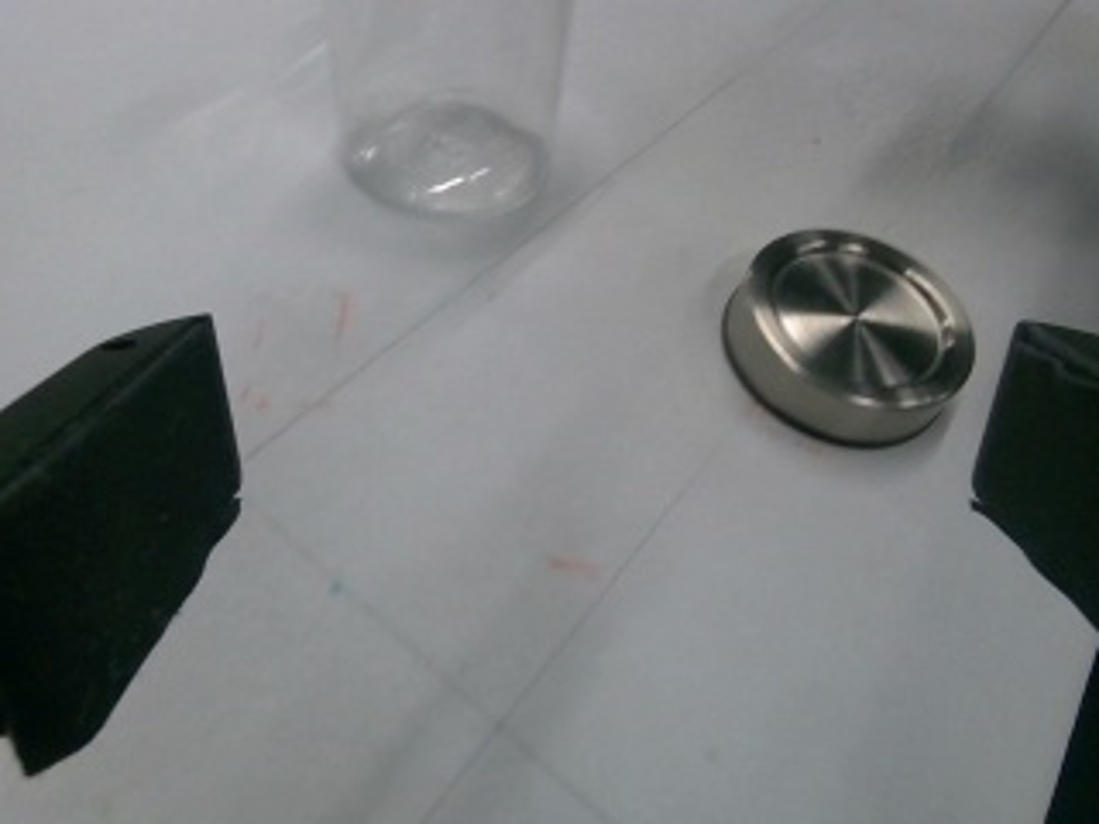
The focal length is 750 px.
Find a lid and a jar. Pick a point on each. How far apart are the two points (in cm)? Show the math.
Lid: at (853, 334), depth ≈ 21.9 cm
Jar: at (444, 104), depth ≈ 25.3 cm
Offset in the image plane ≈ 15.0 cm
Depth offset = 25.3 − 21.9 = 3.4 cm
Distance = √(offset in the image plane² + depth offset²) = √(15.0² + 3.4²) = 15.4 cm
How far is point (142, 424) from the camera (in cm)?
7.1
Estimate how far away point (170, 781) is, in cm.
14.7
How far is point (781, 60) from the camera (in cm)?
33.9
